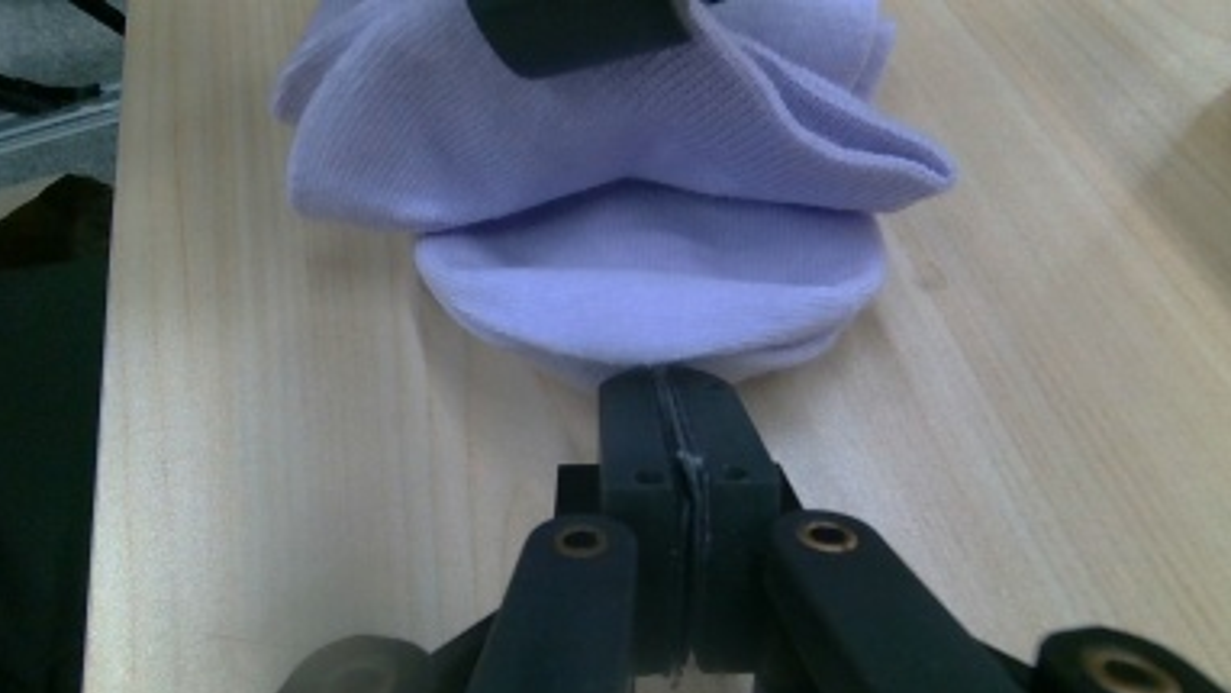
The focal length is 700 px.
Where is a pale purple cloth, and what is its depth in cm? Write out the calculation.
Position in the image: (639, 198)
Edges: (291, 191), (936, 191)
Span in pixels = 936 − 291 = 645 px
Actual span ≈ 9.3 cm
Distance from the camera = focal length × actual span ÷ span in pixels = 700 × 9.3 ÷ 645 = 10.1 cm
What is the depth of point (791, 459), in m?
0.114
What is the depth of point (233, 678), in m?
0.105
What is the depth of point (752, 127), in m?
0.101
